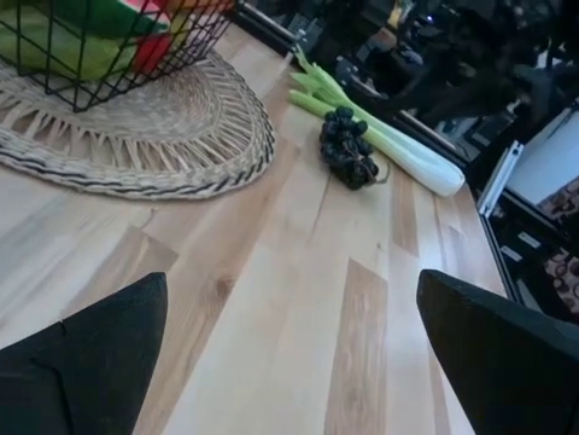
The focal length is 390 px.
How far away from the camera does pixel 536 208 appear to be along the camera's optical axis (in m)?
0.827

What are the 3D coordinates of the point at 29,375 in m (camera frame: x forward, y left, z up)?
(0.053, 0.037, -0.023)

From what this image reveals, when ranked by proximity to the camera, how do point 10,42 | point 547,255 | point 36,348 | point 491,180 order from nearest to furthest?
point 36,348
point 10,42
point 491,180
point 547,255

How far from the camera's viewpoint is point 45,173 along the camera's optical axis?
239mm

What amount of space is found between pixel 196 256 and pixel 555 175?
423.4cm

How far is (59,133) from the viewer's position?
271mm

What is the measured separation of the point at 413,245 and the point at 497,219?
17.05 inches

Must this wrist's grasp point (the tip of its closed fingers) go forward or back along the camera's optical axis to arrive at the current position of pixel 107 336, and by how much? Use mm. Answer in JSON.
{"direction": "back", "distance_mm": 38}

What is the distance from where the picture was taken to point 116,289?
218mm

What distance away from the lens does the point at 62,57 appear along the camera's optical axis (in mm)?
281

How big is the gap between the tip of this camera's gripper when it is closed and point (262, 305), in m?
0.171

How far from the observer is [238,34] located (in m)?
0.654

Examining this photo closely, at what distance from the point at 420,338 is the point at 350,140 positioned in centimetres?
23.9

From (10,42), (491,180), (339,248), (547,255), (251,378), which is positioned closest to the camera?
(251,378)

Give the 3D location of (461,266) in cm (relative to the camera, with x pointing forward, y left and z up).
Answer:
(50.2, -21.2, -6.1)

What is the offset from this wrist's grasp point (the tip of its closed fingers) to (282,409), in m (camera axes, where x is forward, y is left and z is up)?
(0.118, 0.005, -0.092)

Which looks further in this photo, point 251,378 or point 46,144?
point 46,144

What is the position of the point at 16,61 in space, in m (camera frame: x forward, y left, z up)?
(0.286, 0.213, 0.122)

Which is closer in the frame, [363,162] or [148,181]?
[148,181]

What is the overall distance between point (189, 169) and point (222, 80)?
0.206 meters

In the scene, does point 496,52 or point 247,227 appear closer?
point 247,227

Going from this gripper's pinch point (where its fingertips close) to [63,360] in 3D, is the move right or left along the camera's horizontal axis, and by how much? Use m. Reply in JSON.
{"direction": "left", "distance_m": 0.037}

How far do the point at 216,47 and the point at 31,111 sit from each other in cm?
34.8

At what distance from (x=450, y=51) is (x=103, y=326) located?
1.652 ft

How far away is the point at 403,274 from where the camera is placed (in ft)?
1.350

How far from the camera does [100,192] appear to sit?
25.7 cm

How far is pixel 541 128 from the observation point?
28.31 inches
